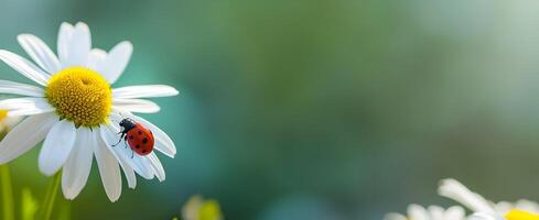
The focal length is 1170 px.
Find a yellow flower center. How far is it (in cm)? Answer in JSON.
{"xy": [79, 96], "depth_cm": 23.4}
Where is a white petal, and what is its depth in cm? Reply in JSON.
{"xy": [108, 168], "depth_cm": 21.7}
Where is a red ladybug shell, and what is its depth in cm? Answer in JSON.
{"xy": [140, 140], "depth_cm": 22.3}
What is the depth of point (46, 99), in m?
0.228
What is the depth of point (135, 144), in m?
0.221
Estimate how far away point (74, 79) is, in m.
0.235
